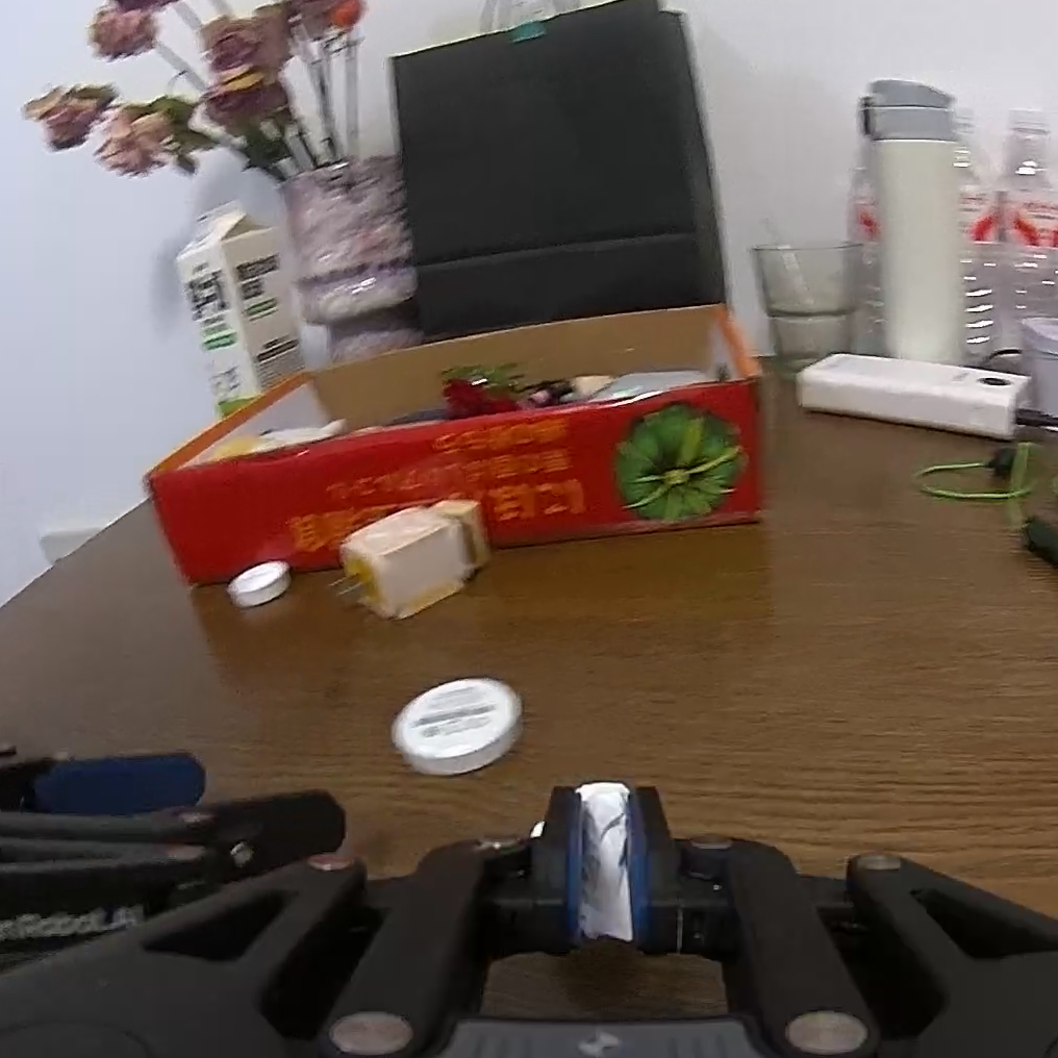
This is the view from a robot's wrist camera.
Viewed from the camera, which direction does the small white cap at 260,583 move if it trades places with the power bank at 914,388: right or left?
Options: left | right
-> right
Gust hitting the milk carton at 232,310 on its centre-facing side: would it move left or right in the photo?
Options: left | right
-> left
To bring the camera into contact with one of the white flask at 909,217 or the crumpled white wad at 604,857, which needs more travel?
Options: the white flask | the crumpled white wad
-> the white flask
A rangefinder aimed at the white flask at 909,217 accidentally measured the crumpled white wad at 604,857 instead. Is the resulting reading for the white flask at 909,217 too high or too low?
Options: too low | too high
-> too low
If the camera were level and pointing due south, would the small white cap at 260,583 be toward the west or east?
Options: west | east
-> east
